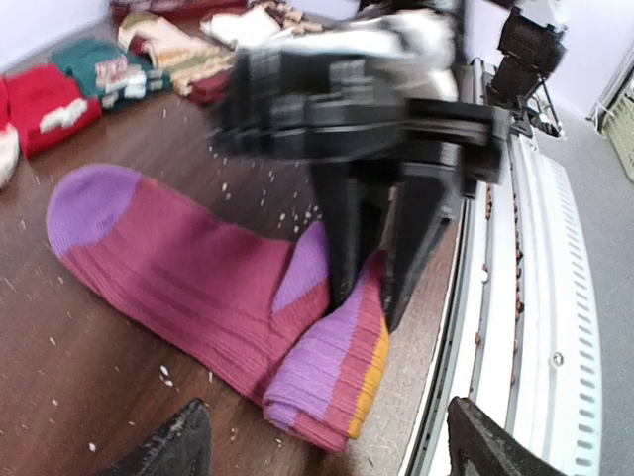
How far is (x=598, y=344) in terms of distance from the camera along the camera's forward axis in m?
0.187

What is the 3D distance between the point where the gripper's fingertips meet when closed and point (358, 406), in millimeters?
31

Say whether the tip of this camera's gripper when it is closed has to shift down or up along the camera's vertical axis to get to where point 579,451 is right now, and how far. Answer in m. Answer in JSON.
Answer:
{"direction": "down", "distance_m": 0.074}

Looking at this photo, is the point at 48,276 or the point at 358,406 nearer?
the point at 358,406

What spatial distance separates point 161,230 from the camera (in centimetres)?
17.3

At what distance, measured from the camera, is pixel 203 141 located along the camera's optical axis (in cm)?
24.7

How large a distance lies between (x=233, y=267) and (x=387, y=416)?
4.33 inches

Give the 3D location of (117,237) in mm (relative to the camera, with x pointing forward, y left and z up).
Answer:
(163, 117, 5)

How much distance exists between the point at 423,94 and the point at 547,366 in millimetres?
180

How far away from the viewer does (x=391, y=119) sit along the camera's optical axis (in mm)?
87

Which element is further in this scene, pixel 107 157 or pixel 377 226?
pixel 107 157

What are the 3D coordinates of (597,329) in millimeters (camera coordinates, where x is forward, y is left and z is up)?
(195, -212, -64)

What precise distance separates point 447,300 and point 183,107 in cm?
27.7

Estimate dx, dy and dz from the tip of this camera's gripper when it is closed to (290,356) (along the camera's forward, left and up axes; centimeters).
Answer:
(4.0, 1.5, 0.7)

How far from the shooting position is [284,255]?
18.3 cm

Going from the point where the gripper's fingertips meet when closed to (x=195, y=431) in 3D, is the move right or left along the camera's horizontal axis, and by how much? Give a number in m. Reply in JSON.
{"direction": "left", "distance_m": 0.038}

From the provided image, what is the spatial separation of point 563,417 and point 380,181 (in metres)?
0.182

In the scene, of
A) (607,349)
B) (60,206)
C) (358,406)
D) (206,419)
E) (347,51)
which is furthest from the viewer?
(607,349)

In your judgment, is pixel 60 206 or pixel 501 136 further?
pixel 60 206

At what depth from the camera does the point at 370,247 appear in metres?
0.162

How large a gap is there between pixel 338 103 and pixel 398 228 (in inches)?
2.91

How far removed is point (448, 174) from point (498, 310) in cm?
12.8

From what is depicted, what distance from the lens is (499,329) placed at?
0.188m

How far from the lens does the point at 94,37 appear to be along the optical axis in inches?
15.31

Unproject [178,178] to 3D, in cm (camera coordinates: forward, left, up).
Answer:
(21.9, 10.5, 4.9)

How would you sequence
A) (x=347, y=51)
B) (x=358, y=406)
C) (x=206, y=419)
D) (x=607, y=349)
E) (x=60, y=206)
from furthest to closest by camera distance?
(x=607, y=349), (x=60, y=206), (x=358, y=406), (x=206, y=419), (x=347, y=51)

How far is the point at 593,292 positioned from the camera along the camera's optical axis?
0.218 m
